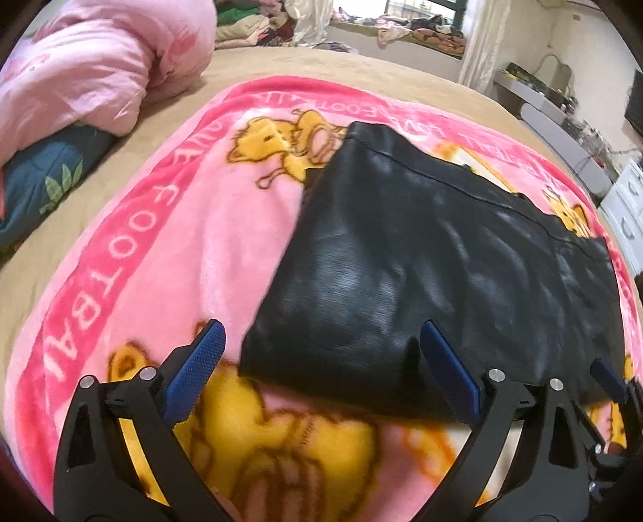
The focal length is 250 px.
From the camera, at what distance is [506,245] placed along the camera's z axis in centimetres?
17.9

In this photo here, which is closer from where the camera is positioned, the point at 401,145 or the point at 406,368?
the point at 406,368

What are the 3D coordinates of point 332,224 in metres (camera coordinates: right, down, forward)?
(0.007, -0.020, 0.160)

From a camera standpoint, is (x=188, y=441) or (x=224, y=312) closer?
(x=188, y=441)

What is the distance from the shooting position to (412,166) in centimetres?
21.0

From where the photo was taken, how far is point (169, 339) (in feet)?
0.474

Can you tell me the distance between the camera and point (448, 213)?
0.612 ft

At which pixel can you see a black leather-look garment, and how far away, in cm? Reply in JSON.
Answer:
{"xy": [422, 257], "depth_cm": 16.0}

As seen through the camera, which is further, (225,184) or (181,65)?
(181,65)

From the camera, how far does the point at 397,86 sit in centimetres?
65.5

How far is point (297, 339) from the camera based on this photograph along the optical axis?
0.405 ft

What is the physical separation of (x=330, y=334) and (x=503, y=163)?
51.1cm

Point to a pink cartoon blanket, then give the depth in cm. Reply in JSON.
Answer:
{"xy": [153, 249], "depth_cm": 19.3}

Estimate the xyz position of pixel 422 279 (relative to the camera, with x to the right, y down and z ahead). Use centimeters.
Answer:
(6.6, 1.5, 15.1)

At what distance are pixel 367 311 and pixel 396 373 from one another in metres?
0.039

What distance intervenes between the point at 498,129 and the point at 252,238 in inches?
34.23

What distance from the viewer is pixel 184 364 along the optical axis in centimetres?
7.4

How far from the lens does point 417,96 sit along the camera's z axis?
61.1 cm

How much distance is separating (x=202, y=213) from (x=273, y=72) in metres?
0.703
